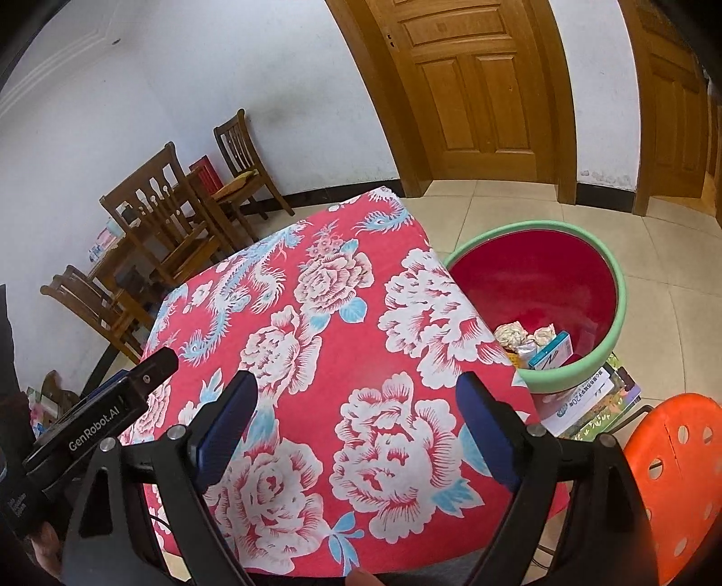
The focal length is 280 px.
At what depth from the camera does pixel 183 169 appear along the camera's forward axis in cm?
229.0

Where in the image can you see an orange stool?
(677, 464)

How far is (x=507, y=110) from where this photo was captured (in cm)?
103.9

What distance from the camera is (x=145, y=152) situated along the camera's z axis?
2.25m

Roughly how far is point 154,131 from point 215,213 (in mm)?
2060

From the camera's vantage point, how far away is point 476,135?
1248 mm

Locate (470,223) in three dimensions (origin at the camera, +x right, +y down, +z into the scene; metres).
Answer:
(0.535, -0.362, 1.223)

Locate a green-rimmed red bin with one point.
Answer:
[618, 316]

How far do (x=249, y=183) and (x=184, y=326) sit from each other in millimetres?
1550

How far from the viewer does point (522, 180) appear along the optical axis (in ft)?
4.26

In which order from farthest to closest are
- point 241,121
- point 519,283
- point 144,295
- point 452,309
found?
point 241,121, point 144,295, point 519,283, point 452,309

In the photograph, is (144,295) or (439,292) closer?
(439,292)

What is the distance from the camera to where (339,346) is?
286mm

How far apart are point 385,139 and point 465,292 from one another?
1298 mm

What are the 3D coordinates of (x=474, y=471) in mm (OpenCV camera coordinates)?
(83, 125, 159)

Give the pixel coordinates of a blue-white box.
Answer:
(553,354)

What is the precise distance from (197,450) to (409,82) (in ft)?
5.55

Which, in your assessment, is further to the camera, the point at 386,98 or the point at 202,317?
the point at 386,98

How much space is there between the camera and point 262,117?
1529 millimetres

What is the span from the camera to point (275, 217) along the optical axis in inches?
84.62
